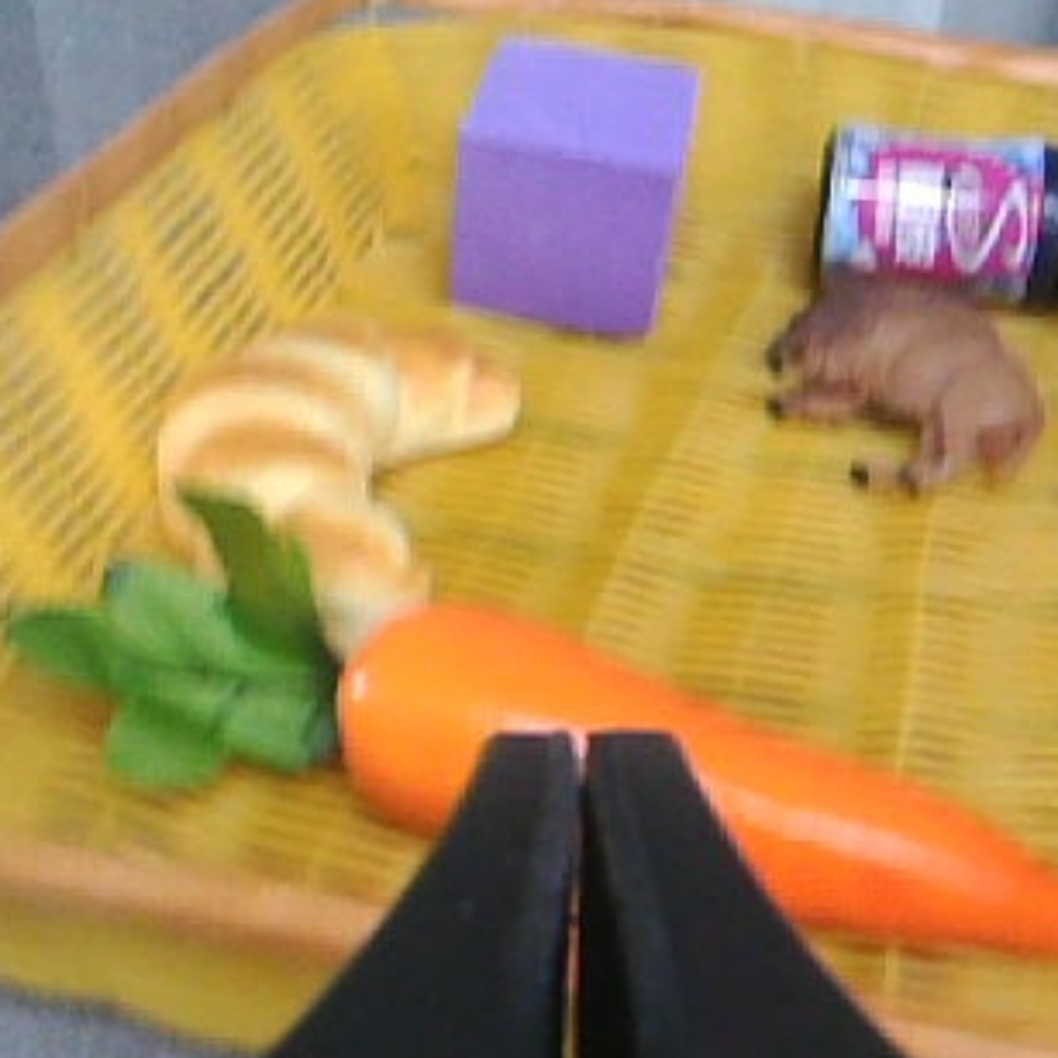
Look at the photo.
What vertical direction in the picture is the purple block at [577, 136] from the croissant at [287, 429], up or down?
up

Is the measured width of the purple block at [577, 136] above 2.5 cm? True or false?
true

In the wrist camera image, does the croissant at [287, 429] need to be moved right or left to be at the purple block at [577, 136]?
right

